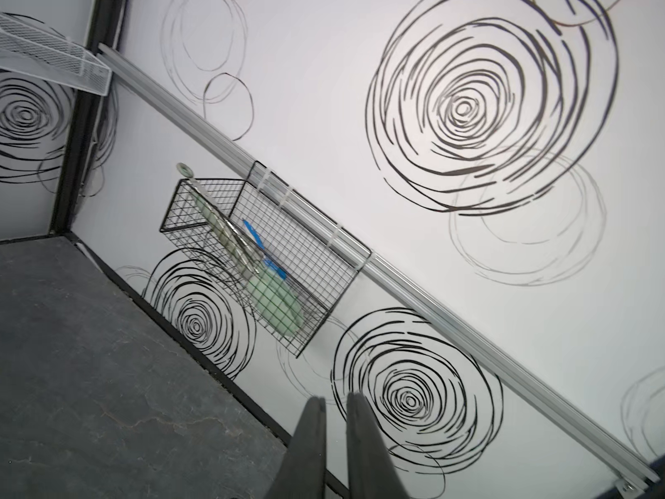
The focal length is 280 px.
<question>Find the real distance, not the image one, between the spot at pixel column 551, row 215 and the spot at pixel column 258, row 255. Report lengths in cm.</question>
<answer>Around 43.1 centimeters</answer>
<question>Find the real distance, not the image one, between the spot at pixel column 209, row 397 and the spot at pixel column 61, row 221. Report lengths in cm.</question>
<answer>Around 57.4 centimeters</answer>
<question>Find the real distance, not the image one, between the spot at pixel column 254, row 453 and the spot at pixel column 202, row 370. Report lengths in cm.</question>
<answer>Around 19.6 centimeters</answer>
